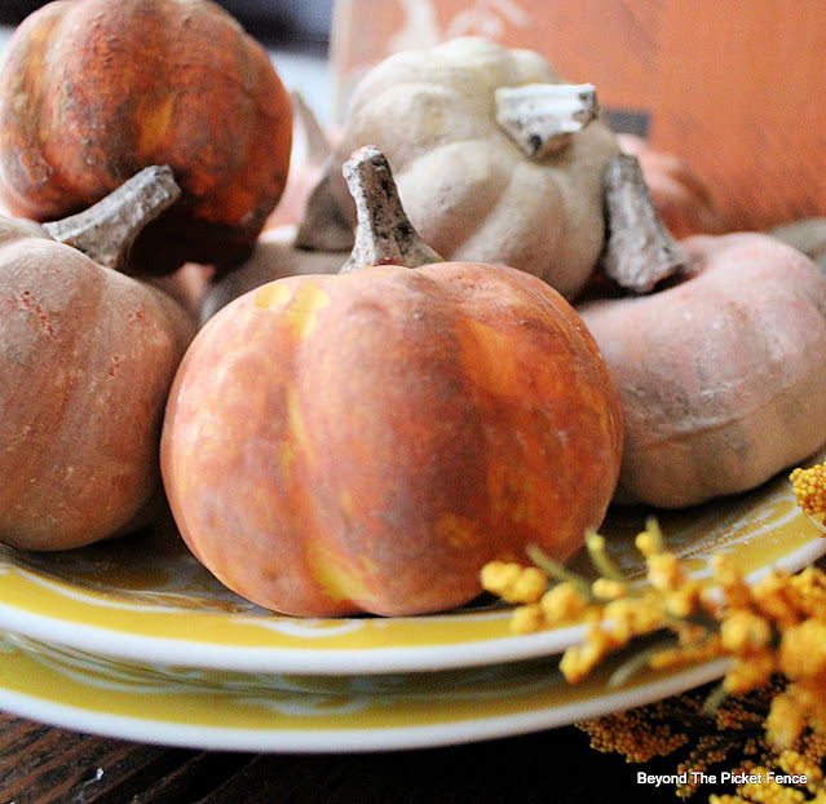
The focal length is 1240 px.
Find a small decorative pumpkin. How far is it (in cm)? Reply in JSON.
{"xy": [387, 427], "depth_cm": 19.4}
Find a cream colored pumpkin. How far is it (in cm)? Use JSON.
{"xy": [482, 162], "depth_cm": 26.7}
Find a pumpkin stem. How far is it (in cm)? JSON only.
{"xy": [635, 230], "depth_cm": 27.7}
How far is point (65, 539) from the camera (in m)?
0.23
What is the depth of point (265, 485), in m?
0.20
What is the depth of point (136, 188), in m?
0.25
